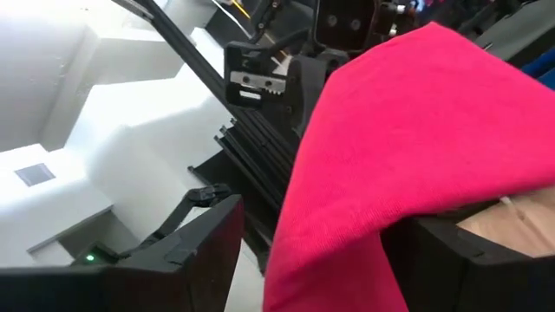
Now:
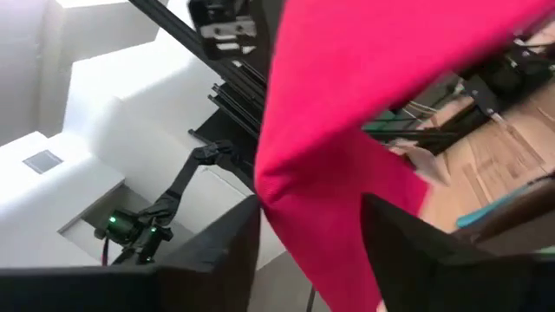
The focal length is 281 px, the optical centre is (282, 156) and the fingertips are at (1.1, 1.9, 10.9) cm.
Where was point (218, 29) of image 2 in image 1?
[248, 78]
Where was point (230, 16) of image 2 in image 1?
[262, 70]
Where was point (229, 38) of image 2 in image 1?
[254, 88]
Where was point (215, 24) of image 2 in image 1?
[246, 73]
